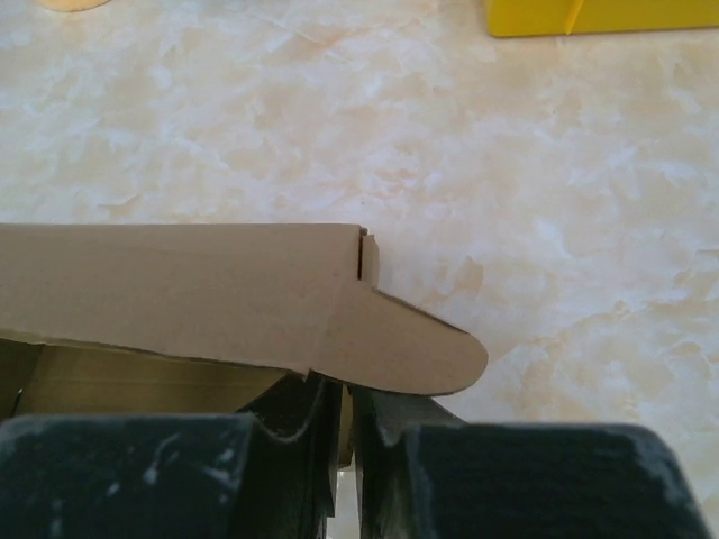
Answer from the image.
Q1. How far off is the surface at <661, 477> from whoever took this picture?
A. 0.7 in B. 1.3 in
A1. B. 1.3 in

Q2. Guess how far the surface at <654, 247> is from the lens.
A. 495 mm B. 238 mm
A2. B. 238 mm

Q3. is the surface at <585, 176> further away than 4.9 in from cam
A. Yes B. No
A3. A. Yes

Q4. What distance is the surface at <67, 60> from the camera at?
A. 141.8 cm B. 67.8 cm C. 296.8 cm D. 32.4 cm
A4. D. 32.4 cm

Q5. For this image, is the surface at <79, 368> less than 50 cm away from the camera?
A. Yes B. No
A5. A. Yes

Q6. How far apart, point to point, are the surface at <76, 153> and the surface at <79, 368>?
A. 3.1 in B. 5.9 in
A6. B. 5.9 in

